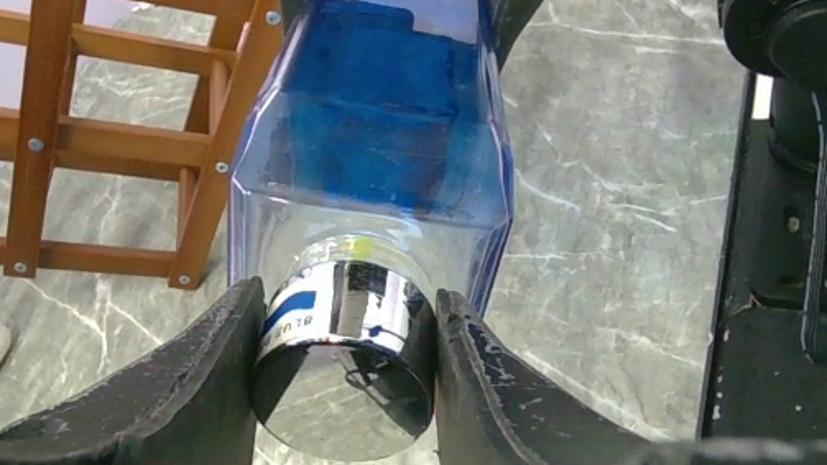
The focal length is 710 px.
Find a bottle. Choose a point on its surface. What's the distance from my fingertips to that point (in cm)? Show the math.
Where the fingertips would meet: at (355, 303), depth: about 14.9 cm
Bottle: at (369, 222), depth: about 14.1 cm
Ahead = object depth - fingertip depth = 14.1 - 14.9 = -0.8 cm
Right of the fingertips: about 0.3 cm
Down from the fingertips: about -1.7 cm
Total distance = sqrt(ahead^2 + right^2 + down^2) = sqrt((-0.8)^2 + 0.3^2 + (-1.7)^2) = 1.9 cm
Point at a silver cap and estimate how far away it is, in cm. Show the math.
Position in the image: (344, 363)
Opposite edges: (340, 459), (347, 260)
Apparent span = sqrt((347 - 340)^2 + (459 - 260)^2) = 199 px
True span: about 3.7 cm
Depth = focal length * true span / apparent span = 710 * 3.7 / 199 = 13.2 cm
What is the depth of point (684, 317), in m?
0.342
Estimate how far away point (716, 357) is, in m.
0.326
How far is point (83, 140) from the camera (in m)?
0.410
